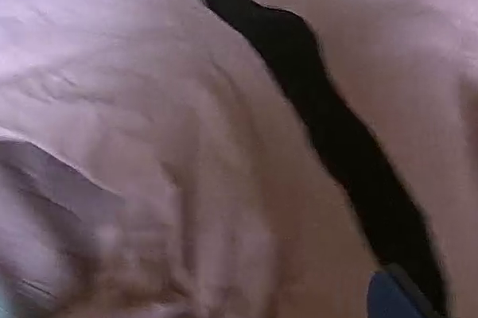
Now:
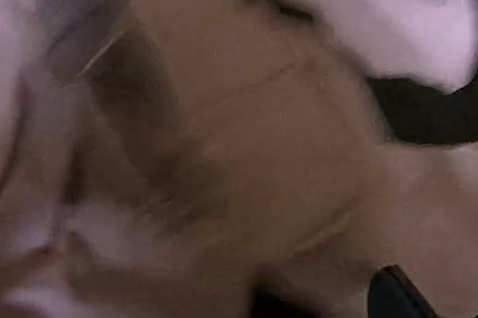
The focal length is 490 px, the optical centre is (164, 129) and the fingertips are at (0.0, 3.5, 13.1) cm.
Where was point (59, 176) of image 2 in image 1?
[261, 310]
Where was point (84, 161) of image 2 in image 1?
[279, 297]
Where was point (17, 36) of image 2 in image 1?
[224, 191]
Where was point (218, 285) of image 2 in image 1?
out of view
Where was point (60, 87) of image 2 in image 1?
[262, 235]
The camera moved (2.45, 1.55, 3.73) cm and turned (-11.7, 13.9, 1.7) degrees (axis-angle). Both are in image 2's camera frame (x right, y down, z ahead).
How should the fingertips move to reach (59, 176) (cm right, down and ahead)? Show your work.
Match in image 1: (261, 310)
Lens distortion: too large to triangulate
Estimated depth ≈ 14.5 cm
Right of the camera = (x − centre x) × depth ÷ focal length = (59 − 164) × 14.5 ÷ 490 = -3.1 cm
Down from the camera = (y − centre y) × depth ÷ focal length = (176 − 129) × 14.5 ÷ 490 = 1.4 cm
From the fingertips = (right, down, depth) − fingertips = (-3.1, 1.4, 14.5) − (0.0, 3.5, 13.1) = (-3.1, -2.1, 1.4) cm
Between the fingers? no
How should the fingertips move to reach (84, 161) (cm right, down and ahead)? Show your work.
Match in image 1: (279, 297)
Lens distortion: too large to triangulate
Estimated depth ≈ 15.6 cm
Right of the camera = (x − centre x) × depth ÷ focal length = (84 − 164) × 15.6 ÷ 490 = -2.5 cm
Down from the camera = (y − centre y) × depth ÷ focal length = (161 − 129) × 15.6 ÷ 490 = 1.0 cm
From the fingertips = (right, down, depth) − fingertips = (-2.5, 1.0, 15.6) − (0.0, 3.5, 13.1) = (-2.5, -2.5, 2.5) cm
Between the fingers? no
